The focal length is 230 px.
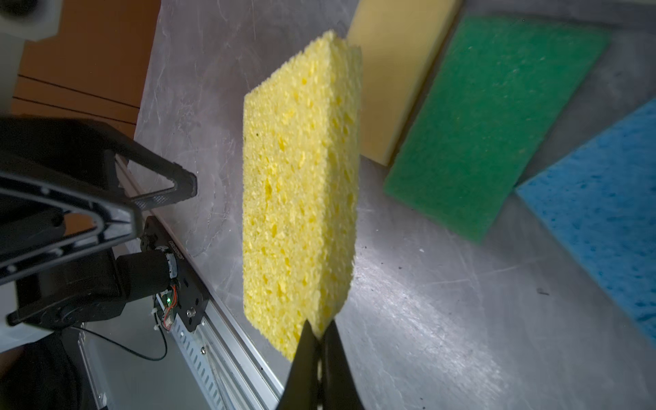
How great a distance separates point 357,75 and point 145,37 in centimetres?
55.9

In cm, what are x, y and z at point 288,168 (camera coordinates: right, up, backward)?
(-1.4, 1.2, -9.8)

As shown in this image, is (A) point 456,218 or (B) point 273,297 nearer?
(B) point 273,297

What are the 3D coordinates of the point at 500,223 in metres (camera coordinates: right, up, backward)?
(0.116, -0.015, -0.149)

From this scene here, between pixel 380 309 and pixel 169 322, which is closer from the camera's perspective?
pixel 380 309

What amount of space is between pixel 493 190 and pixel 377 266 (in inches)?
3.86

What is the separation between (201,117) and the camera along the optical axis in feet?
1.09

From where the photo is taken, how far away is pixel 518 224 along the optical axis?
144 mm

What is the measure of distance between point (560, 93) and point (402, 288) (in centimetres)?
14.5

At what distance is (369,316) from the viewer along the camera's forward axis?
196 millimetres

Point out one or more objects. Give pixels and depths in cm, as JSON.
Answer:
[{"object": "yellow sponge", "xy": [298, 185], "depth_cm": 9.2}]

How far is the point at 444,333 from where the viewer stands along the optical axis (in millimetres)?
166

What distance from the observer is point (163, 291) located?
36.4 cm

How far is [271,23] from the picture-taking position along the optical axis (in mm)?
256

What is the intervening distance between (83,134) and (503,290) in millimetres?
289

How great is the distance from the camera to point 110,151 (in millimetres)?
159

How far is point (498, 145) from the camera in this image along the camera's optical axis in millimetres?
132

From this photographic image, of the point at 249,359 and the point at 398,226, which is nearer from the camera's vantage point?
the point at 398,226
